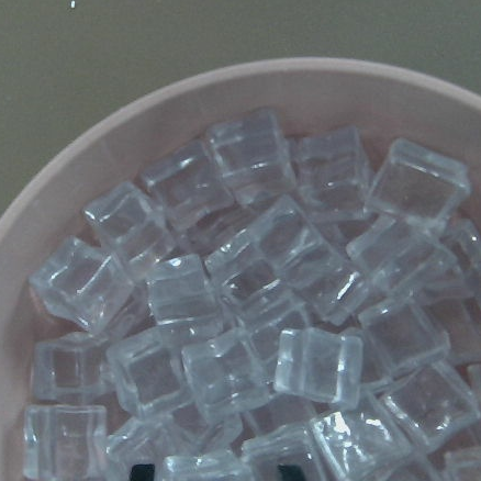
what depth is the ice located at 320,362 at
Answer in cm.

17.2

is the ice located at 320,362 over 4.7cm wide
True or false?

False

